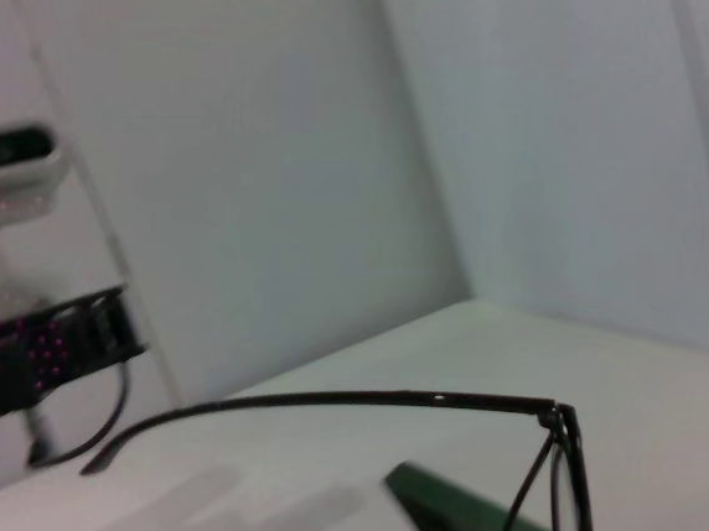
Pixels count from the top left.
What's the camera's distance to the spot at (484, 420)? It's 0.623 m away.
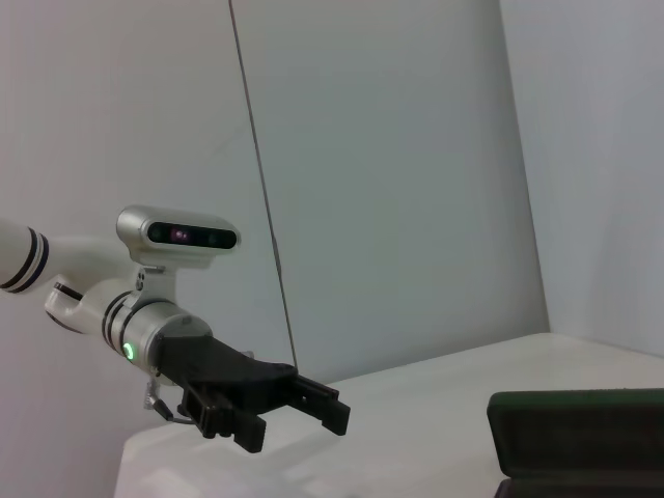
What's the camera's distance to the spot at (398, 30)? It's 0.830 m away.
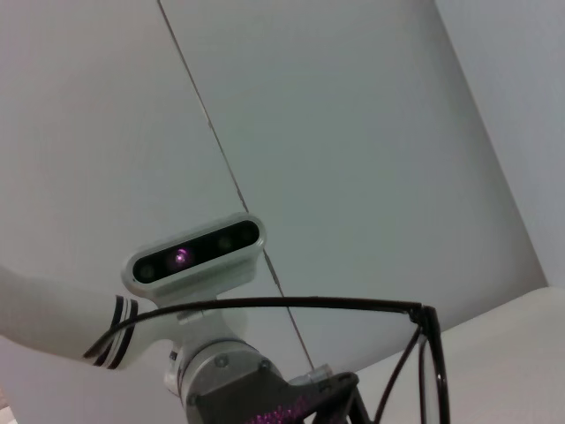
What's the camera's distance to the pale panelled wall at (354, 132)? It's 0.765 m away.
